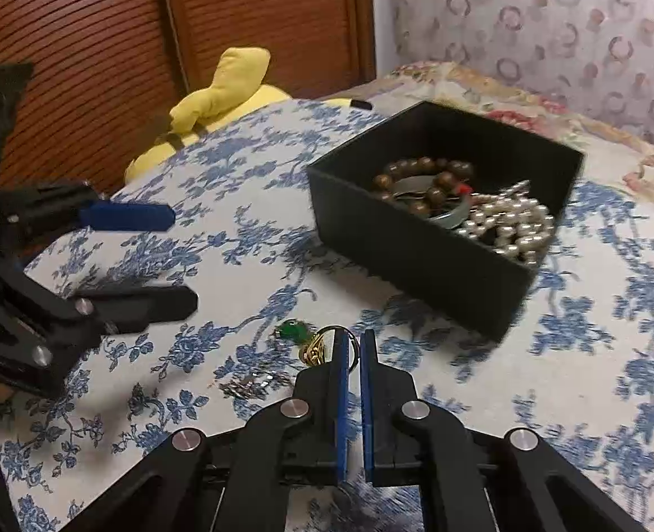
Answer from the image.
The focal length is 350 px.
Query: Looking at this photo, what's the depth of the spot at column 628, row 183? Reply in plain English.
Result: The camera is 662 millimeters from the spot at column 628, row 183.
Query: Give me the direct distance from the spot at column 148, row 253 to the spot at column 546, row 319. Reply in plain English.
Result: Somewhere around 275 millimeters.
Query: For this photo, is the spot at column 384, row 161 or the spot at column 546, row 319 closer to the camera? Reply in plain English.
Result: I'd say the spot at column 546, row 319.
